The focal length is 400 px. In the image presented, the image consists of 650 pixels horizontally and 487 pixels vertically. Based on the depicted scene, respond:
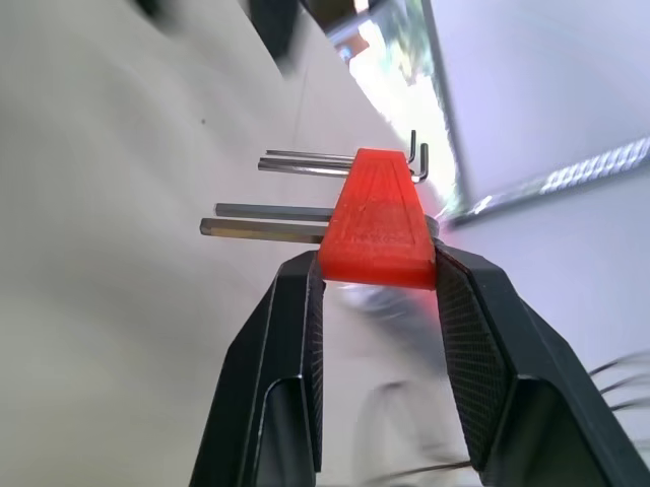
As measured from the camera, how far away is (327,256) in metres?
0.10

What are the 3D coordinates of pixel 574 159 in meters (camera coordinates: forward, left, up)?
(0.870, -0.551, 0.183)

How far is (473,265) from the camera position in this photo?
7.9 centimetres

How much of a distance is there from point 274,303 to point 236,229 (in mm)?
43

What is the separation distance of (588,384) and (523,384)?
0.39 inches

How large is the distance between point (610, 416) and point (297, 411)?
4.5cm

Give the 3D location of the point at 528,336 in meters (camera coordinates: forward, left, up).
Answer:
(0.063, -0.033, -0.015)

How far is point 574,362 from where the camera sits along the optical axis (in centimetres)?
6.1

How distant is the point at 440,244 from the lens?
0.326 ft

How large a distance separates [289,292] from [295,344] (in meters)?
0.01

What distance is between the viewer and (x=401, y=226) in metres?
0.10

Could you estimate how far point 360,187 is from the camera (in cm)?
11.8

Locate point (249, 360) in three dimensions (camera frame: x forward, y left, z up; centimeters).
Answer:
(6.5, 1.2, -1.9)

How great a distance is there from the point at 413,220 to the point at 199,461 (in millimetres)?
75

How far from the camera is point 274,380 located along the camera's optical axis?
61 millimetres

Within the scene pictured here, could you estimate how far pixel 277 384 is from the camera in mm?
61

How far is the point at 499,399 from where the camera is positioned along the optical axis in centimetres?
6.1
